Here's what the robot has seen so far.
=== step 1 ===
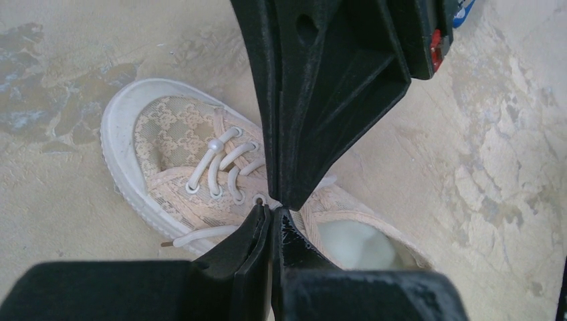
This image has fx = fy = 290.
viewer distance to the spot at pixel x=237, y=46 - 27.5 centimeters
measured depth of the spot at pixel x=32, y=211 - 19.7 centimeters
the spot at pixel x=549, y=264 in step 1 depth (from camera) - 26.9 centimeters
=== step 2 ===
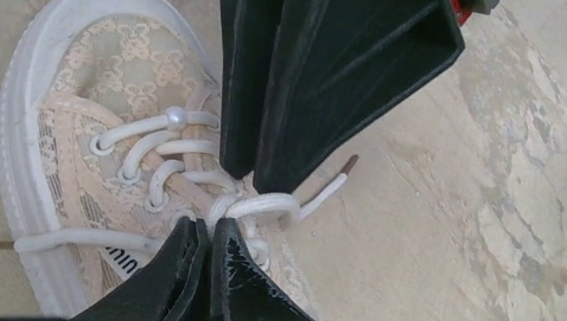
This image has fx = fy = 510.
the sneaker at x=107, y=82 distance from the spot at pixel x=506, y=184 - 27.3 centimeters
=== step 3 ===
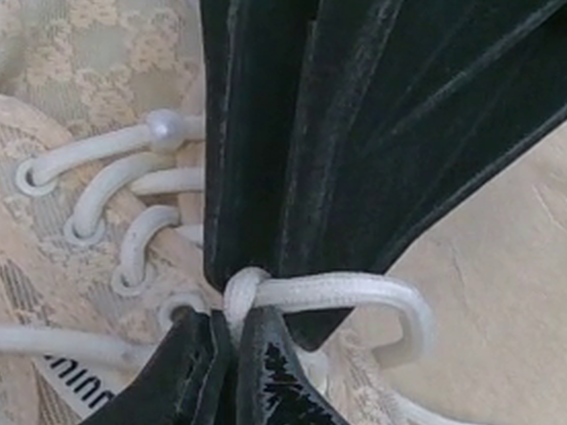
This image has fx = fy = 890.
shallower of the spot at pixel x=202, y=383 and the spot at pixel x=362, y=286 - the spot at pixel x=202, y=383
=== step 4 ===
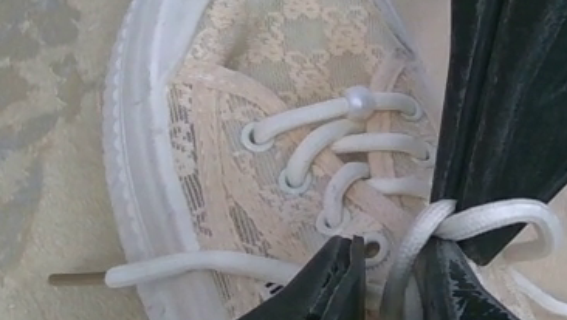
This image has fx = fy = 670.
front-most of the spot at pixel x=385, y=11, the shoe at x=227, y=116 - the shoe at x=227, y=116
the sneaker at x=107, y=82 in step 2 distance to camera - 20.4 centimeters
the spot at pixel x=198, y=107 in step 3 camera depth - 21.8 centimeters
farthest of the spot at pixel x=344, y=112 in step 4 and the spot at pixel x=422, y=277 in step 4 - the spot at pixel x=344, y=112 in step 4
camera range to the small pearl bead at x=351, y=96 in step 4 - 18.3 centimeters
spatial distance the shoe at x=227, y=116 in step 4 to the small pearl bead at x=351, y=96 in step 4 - 3.3 centimeters
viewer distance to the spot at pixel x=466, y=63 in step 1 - 33.2 centimeters
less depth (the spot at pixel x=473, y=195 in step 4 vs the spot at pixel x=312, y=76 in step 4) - the spot at pixel x=473, y=195 in step 4
